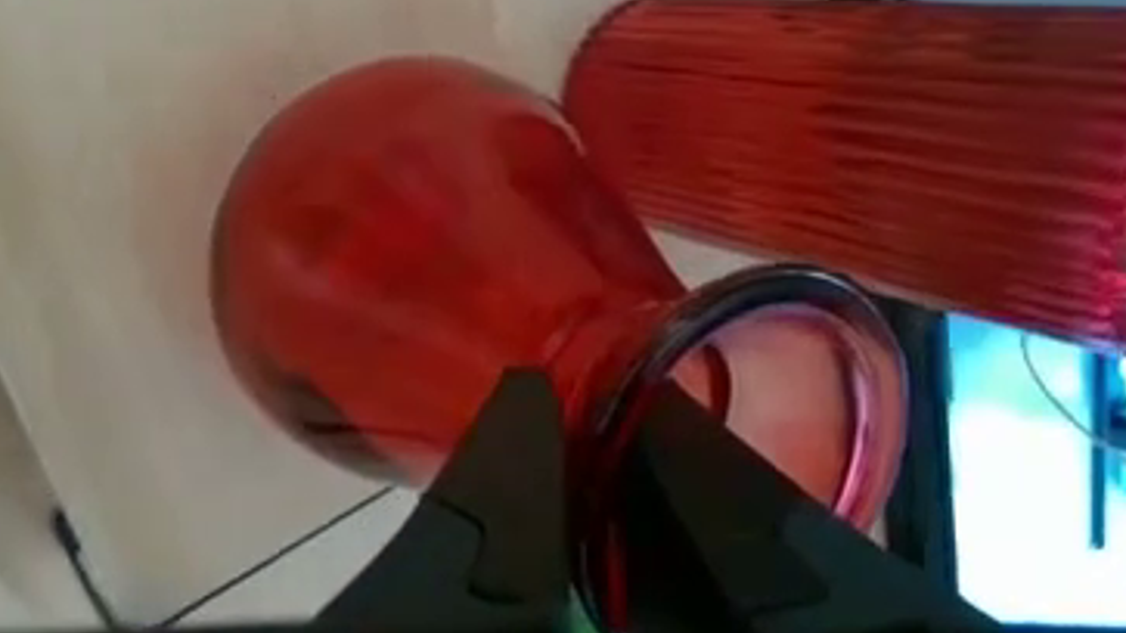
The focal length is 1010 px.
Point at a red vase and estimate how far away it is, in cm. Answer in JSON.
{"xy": [1046, 166], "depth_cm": 15.7}
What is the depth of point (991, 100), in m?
0.164
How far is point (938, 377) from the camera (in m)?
0.384
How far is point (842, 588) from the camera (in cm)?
6.3
